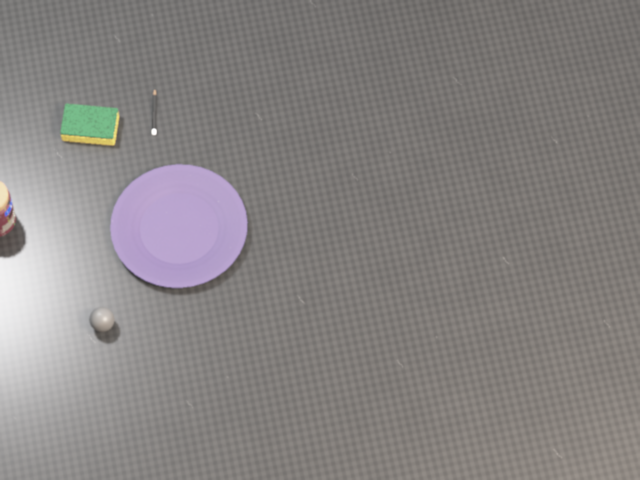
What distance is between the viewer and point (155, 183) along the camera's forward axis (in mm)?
4060

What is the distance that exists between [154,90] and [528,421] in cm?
90.6

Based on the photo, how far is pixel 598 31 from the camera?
13.819ft

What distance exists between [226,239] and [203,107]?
271 mm

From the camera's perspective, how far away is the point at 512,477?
384.1 centimetres

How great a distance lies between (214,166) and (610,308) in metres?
0.740

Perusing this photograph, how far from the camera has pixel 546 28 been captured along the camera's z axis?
4.214 metres

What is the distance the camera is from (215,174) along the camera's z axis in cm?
406.4

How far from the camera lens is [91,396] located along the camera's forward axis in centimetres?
389.9

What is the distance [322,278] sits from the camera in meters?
3.996

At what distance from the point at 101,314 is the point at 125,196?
24.2 cm

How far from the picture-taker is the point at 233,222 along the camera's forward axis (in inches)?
158.58

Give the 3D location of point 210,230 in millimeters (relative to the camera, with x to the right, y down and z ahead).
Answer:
(-191, -17, 4030)

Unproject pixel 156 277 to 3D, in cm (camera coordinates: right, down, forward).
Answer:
(-28.2, 6.5, 397.9)
